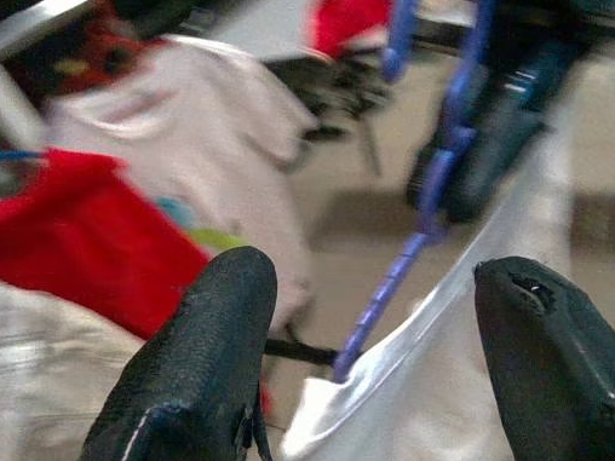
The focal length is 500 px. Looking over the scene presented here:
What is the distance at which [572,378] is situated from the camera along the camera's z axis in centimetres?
6.4

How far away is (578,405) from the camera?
2.47 inches

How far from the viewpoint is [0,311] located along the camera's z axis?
1.597ft

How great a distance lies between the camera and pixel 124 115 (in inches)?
31.92

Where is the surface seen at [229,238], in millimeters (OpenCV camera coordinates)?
(-146, 17, 943)

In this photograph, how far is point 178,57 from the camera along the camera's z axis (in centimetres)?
81.2

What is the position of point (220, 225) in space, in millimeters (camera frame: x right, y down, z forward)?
(-159, -8, 926)

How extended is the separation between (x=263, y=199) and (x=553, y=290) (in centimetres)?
93.2

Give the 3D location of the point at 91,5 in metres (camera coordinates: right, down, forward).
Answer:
(-0.331, -0.346, 0.771)

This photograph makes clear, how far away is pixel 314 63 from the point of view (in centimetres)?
82.5

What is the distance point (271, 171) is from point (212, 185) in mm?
141

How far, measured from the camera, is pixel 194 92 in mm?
835

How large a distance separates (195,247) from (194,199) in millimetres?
207

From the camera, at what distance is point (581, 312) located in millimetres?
72

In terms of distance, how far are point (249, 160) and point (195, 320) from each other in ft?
2.908

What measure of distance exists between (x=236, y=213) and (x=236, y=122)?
171mm

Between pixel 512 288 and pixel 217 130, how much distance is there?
83.9 cm

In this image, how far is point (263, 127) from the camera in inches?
36.16
